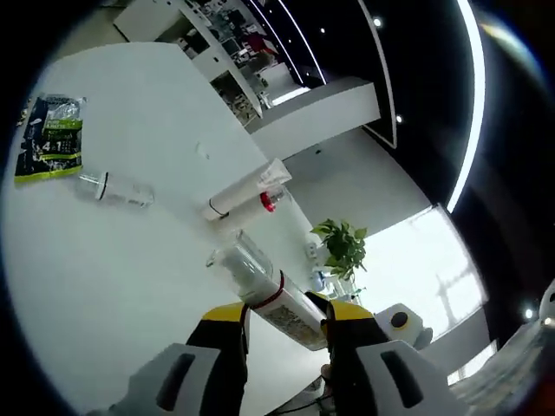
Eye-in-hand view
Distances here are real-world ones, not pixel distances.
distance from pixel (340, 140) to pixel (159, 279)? 3.81 m
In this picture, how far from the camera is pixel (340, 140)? 3.36 m
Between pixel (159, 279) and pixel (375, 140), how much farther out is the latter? 2.86 m
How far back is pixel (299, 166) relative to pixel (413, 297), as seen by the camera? 1.68 m
